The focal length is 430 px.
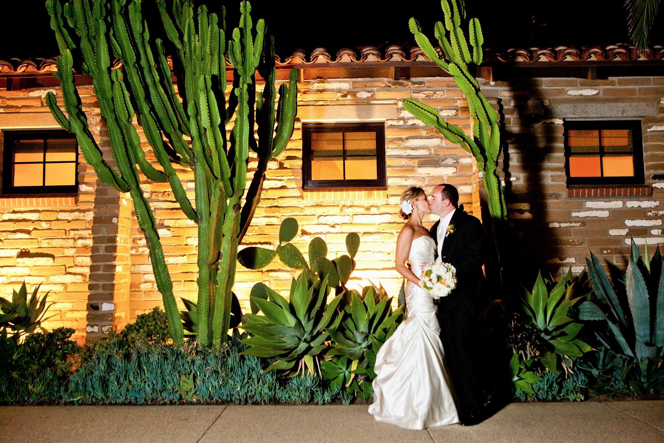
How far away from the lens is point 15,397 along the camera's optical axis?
3721 millimetres

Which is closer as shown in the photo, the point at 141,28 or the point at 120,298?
the point at 141,28

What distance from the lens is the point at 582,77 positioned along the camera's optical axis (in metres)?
5.57

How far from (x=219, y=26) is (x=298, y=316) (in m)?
3.05

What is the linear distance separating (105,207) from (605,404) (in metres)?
5.45

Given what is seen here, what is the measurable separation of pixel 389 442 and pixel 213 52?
3444 mm

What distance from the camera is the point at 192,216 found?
4066mm

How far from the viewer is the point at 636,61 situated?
16.3 ft

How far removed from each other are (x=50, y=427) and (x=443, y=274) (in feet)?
9.98

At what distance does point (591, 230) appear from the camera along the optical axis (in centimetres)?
546

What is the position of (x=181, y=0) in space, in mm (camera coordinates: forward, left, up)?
(4395, 1536, 2248)

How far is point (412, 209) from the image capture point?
370cm

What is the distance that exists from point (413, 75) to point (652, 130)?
3.13 metres

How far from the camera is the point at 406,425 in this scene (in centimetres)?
307

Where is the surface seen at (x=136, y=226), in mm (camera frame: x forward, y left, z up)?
(5516, 2493, -65)

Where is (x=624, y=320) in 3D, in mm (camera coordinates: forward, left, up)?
(3842, -2606, -882)

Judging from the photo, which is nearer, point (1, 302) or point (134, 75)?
point (134, 75)

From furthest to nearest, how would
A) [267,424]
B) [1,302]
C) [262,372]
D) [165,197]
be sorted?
[165,197] → [1,302] → [262,372] → [267,424]

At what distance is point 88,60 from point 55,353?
2.84 meters

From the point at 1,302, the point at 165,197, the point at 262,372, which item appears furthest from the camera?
the point at 165,197

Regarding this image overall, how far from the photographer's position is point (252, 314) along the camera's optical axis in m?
3.99

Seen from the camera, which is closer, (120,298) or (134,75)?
(134,75)

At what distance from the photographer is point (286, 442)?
2.81m
